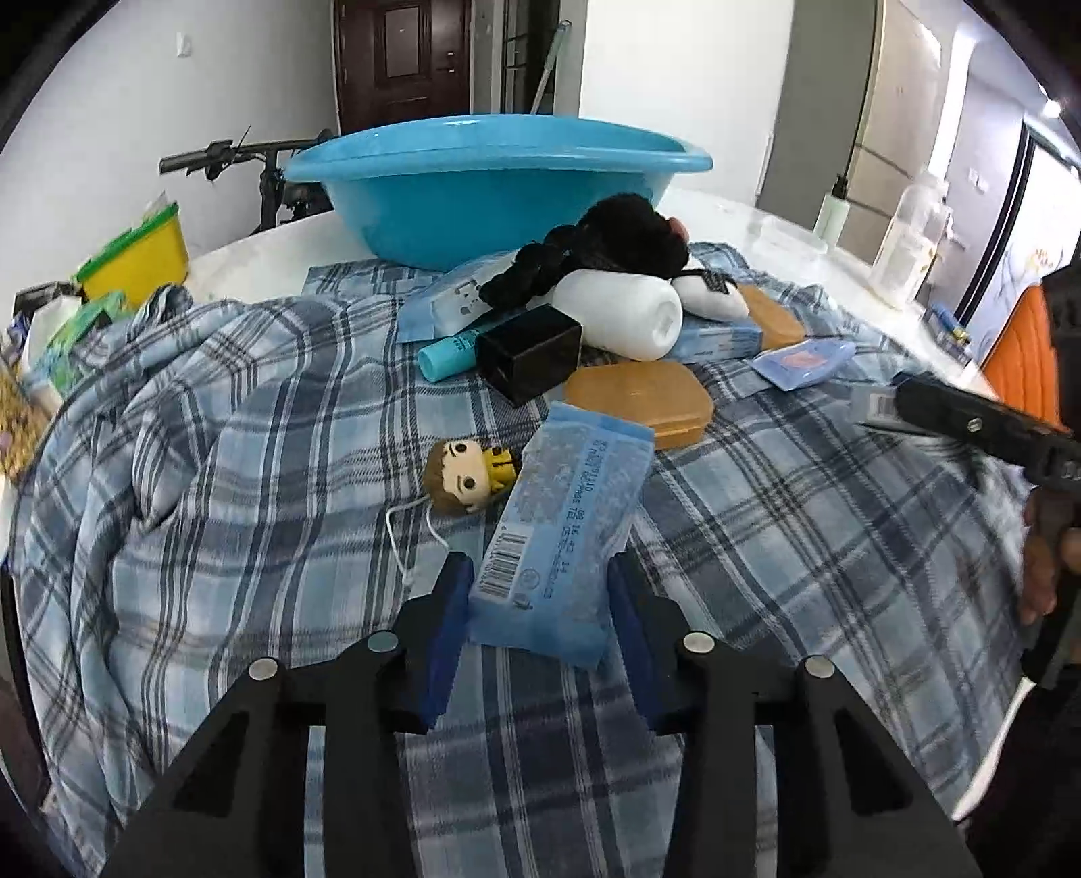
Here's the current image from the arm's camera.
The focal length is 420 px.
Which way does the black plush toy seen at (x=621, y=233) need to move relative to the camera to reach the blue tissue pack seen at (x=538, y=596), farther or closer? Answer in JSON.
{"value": "closer"}

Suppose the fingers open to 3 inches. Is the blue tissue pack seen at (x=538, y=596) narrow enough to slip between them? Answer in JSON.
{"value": true}

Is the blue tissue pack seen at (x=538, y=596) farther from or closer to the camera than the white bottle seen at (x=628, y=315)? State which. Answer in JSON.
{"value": "closer"}

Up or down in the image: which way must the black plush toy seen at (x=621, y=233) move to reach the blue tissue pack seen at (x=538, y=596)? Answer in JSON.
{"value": "down"}

